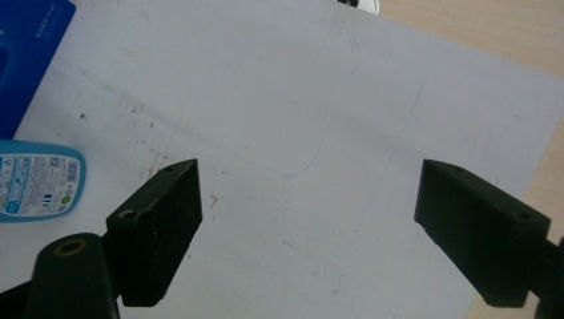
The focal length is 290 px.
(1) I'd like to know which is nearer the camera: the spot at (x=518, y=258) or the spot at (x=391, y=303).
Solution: The spot at (x=518, y=258)
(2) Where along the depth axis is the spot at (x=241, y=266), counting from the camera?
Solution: 32.0 centimetres
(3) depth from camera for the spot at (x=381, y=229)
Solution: 29.7 centimetres
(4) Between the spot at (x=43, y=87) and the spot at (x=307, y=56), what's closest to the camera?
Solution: The spot at (x=307, y=56)
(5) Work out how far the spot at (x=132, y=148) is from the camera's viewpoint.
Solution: 35.7 centimetres
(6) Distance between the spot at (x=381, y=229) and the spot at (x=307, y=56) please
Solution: 20.4 centimetres
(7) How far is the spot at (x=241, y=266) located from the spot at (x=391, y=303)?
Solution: 16.0 centimetres
